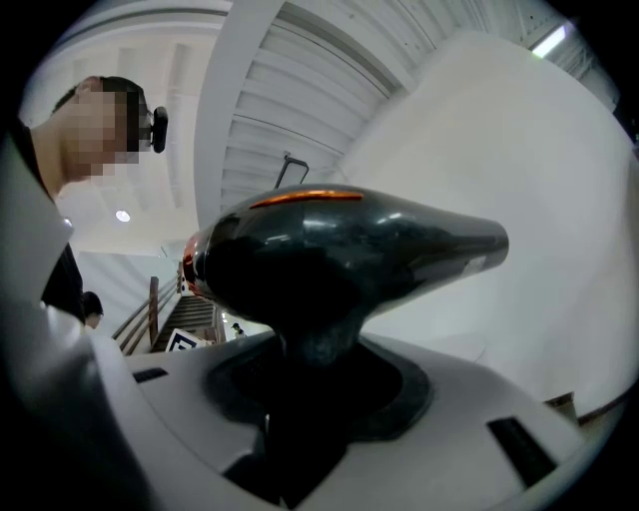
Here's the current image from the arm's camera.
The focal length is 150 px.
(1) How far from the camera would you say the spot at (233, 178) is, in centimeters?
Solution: It's 129.4 cm away.
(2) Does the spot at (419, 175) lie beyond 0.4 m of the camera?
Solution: Yes
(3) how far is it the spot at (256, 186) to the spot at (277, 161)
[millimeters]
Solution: Looks like 366 mm.
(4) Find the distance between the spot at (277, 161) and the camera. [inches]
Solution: Roughly 51.7 in from the viewpoint.
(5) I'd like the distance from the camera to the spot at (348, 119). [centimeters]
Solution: Depth: 110.4 cm.
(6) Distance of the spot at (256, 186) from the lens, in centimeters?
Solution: Roughly 148.3 cm from the viewpoint.
